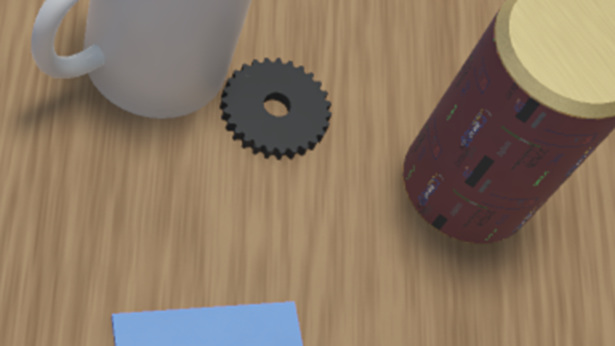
(1) The can near column 527, row 109 is less than 90 centimetres from camera, true? Write 1 for yes and 0 for no.
Solution: 1
(2) The gear near column 269, row 127 is less than 31 centimetres from camera, true? Write 1 for yes and 0 for no.
Solution: 0
(3) The spot at pixel column 604, row 189 is less than 100 centimetres from camera, true? Write 1 for yes and 0 for no.
Solution: 1
(4) The spot at pixel column 527, row 112 is less than 80 centimetres from camera, true? Write 1 for yes and 0 for no.
Solution: 1
(5) The spot at pixel column 442, row 79 is less than 50 centimetres from camera, true? Write 1 for yes and 0 for no.
Solution: 0
(6) The spot at pixel column 538, row 42 is less than 20 centimetres from camera, true? Write 1 for yes and 0 for no.
Solution: 0
